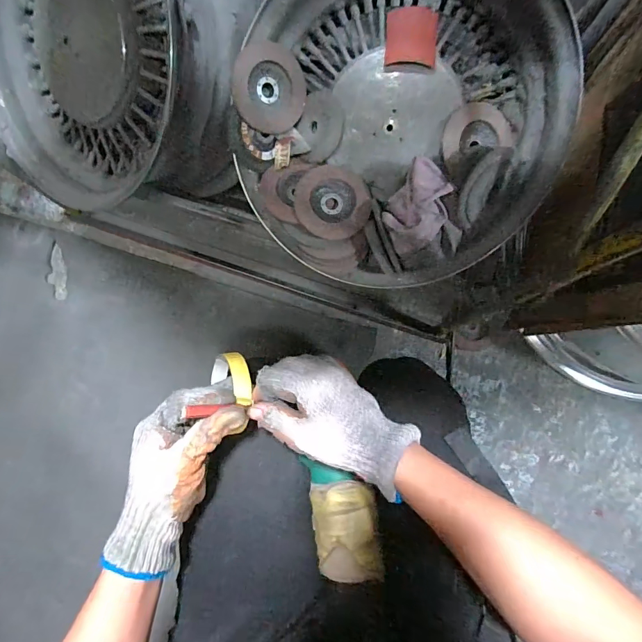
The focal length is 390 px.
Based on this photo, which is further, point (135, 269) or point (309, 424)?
point (135, 269)

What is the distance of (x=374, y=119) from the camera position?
1.538 feet

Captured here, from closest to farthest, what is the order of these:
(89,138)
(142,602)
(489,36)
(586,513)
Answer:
(142,602), (489,36), (89,138), (586,513)

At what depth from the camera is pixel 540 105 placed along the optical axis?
1.477 ft

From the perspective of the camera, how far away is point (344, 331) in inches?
28.85

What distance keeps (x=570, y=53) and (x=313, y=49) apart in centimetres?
28.6

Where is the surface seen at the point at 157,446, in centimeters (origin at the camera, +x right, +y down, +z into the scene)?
(-14.5, 11.0, 33.7)

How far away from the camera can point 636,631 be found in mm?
272

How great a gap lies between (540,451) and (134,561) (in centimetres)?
67.6

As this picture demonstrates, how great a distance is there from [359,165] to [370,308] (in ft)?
1.027

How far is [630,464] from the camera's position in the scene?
27.80 inches

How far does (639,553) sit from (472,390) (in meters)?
0.367

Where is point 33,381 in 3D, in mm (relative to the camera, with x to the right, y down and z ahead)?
(-546, 113, 709)

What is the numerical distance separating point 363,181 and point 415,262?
12.3 cm

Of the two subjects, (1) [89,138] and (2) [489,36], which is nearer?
(2) [489,36]

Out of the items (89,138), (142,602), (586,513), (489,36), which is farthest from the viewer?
(586,513)

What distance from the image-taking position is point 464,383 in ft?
2.407

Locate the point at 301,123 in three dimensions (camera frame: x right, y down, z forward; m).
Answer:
(-0.026, -0.253, 0.490)

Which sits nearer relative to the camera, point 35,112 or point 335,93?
point 335,93

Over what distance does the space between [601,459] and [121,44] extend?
94.9 cm

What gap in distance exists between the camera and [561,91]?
16.56 inches

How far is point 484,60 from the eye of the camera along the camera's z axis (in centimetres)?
46.9

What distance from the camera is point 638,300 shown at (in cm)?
37.9
